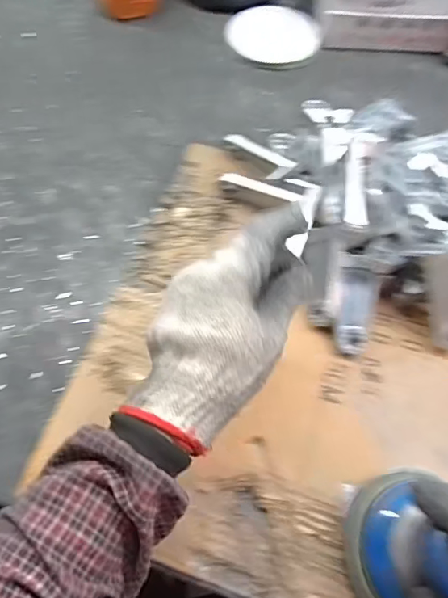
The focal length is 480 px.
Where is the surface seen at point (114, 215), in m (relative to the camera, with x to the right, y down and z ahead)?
(-0.121, -0.091, 0.523)

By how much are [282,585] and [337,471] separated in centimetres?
9.8

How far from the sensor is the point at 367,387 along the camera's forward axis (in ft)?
1.47

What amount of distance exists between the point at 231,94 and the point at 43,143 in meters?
0.24

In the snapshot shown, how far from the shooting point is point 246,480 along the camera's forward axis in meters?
0.40

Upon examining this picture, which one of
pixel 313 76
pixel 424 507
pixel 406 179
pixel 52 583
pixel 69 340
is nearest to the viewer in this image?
pixel 52 583

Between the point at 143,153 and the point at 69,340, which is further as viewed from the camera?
the point at 143,153

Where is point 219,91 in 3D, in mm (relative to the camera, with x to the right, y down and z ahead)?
(-8, -264, 626)

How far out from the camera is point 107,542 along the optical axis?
0.26 metres

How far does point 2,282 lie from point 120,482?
0.29m

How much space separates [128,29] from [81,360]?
50.6 cm

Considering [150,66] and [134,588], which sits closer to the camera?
[134,588]

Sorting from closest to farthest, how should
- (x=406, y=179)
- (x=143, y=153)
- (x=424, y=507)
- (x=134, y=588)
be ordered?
1. (x=134, y=588)
2. (x=424, y=507)
3. (x=406, y=179)
4. (x=143, y=153)

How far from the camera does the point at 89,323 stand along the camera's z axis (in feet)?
1.49

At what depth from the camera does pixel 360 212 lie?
0.43 m

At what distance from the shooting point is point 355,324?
18.18 inches

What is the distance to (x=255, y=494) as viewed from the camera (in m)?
0.40

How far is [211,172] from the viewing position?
55.0 cm

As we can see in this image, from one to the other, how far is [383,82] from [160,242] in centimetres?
39.3

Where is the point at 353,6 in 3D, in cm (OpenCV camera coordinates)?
(16.1, -36.7, 63.5)

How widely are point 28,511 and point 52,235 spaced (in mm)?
313

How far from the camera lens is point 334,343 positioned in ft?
1.52

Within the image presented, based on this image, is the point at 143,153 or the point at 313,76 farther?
the point at 313,76
